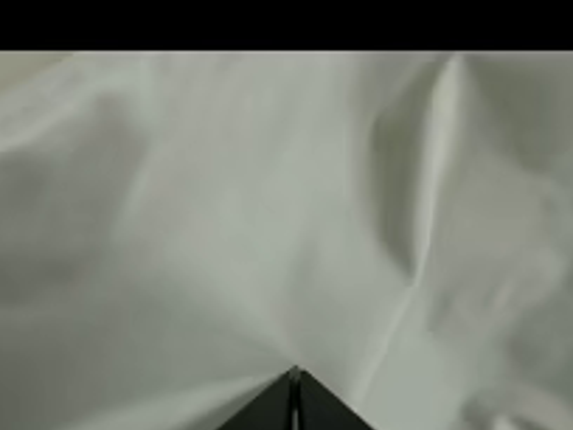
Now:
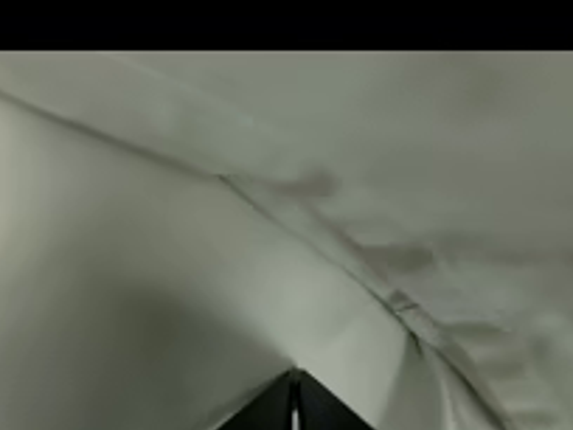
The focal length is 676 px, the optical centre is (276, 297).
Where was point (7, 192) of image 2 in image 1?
[96, 131]
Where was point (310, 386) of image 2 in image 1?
on the gripper
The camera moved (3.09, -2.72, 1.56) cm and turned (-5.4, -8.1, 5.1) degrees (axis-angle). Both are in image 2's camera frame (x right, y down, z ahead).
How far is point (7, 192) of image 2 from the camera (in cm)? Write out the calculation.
Same point in image 1: (96, 131)
Lens distortion: small
Without the rotation = (96, 131) rotated by (5.4, 8.1, -5.1) degrees = (175, 80)
Disparity in x = 175 - 7 = 168 px
Pixels from centre = 175 - 276 = -101 px
Depth = (focal length × move right - pixels from centre × move ahead) / disparity = (676 × 3.09 - (-101) × 1.56) / 168 = (2088.84 - (-157.56)) / 168 = 2246.4 / 168 = 13.4 cm
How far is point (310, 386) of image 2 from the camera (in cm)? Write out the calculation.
Same point in image 1: it moves with the camera, so can't triangulate
Estimated depth ≈ 16.1 cm
